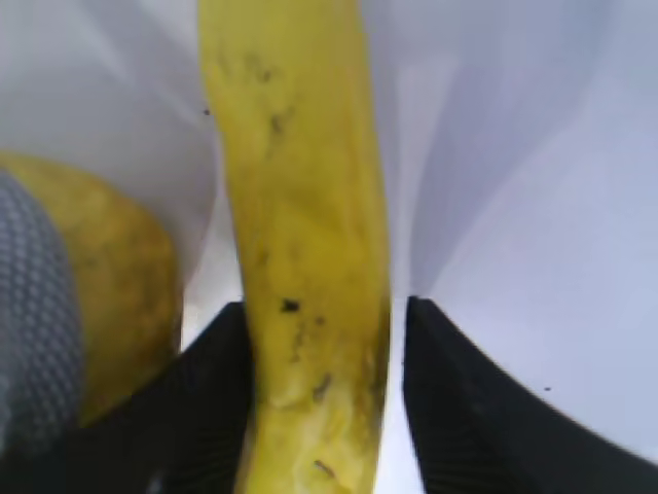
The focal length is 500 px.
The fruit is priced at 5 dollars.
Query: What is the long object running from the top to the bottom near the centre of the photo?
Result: A banana
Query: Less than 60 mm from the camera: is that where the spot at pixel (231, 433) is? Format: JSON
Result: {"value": false}
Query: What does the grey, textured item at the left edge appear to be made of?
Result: Fabric or mesh, it appears
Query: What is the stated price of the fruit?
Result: 5 dollars
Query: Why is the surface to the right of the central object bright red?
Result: The surface there is not red; it is pale and whitish.
